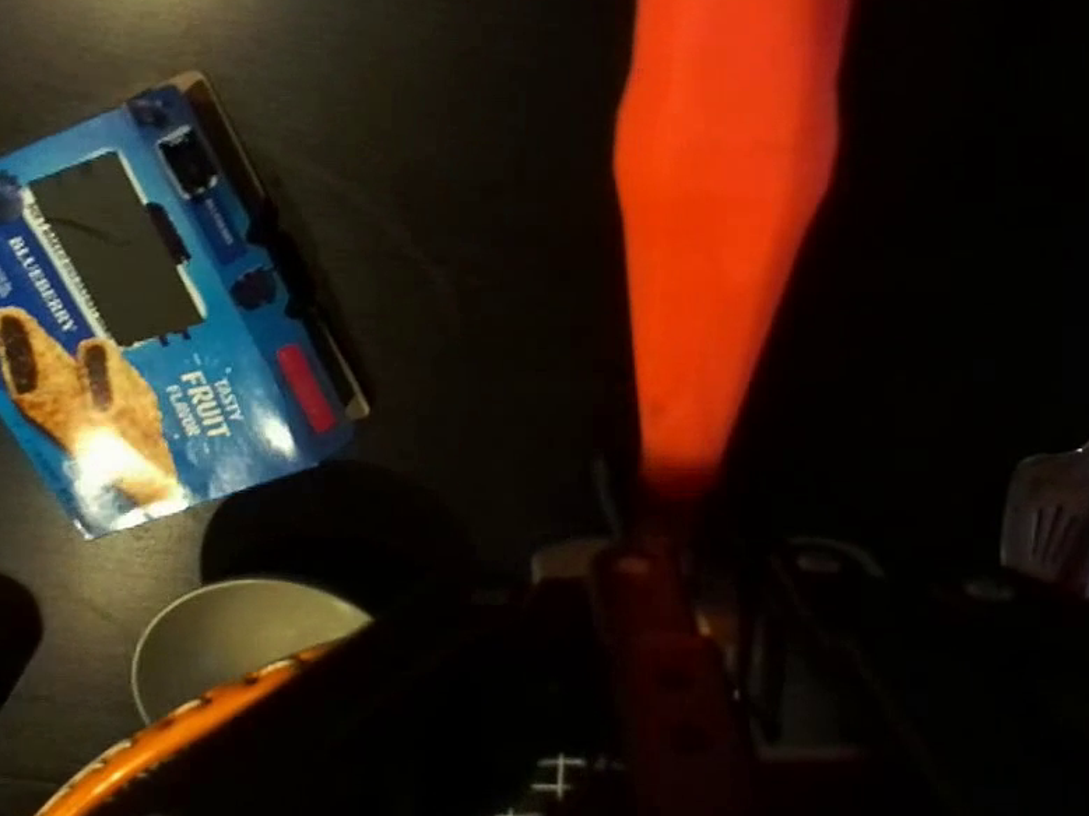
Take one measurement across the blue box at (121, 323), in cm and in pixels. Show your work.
Real size ≈ 19.6 cm
Edges: (35, 143), (206, 499)
Size in pixels = √((206 − 35)² + (499 − 143)²) = 395 px
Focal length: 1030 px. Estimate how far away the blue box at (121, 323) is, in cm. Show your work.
Depth = focal length × real size / size in pixels = 1030 × 19.6 / 395 = 51.1 cm
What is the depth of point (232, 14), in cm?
47.3
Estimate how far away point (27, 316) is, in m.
0.499
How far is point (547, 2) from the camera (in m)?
0.464
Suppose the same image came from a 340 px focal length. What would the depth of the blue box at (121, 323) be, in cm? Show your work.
Depth = focal length × real size / size in pixels = 340 × 19.6 / 395 = 16.9 cm
